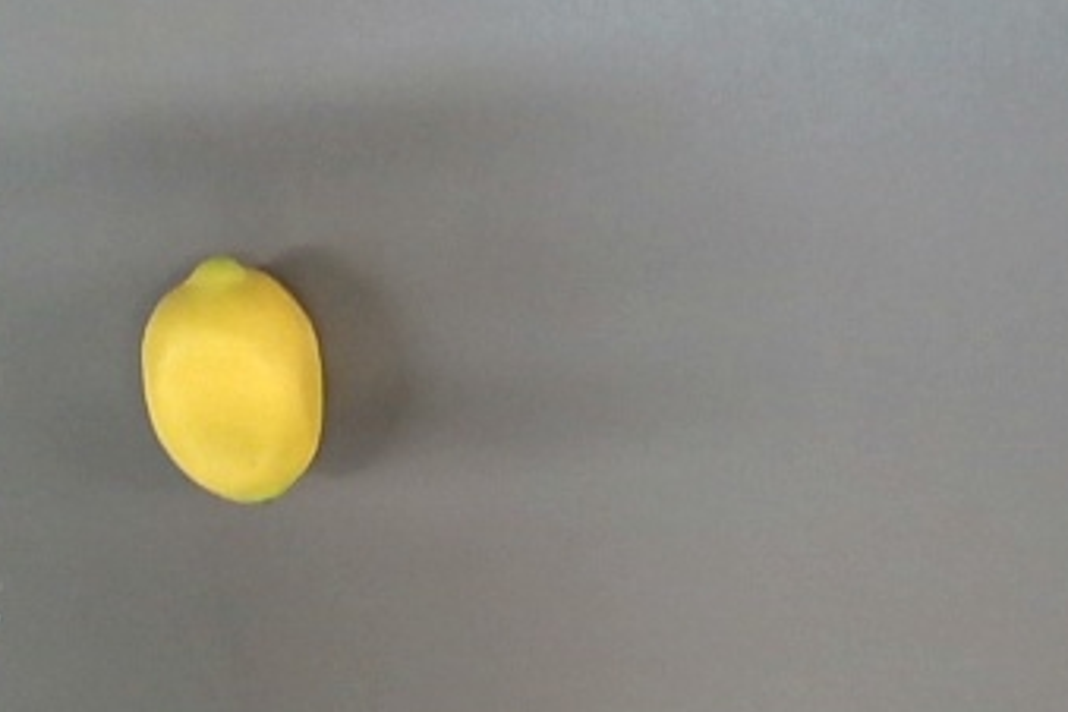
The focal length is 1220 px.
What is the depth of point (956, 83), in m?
0.453
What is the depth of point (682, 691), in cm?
52.6
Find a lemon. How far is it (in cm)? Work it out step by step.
Pixel: (228, 344)
Endpoints: (233, 263), (233, 499)
Size in the image = 499 - 263 = 236 px
Actual size ~ 8.5 cm
Depth = focal length * actual size / size in the image = 1220 * 8.5 / 236 = 43.9 cm
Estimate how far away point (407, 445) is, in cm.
49.0
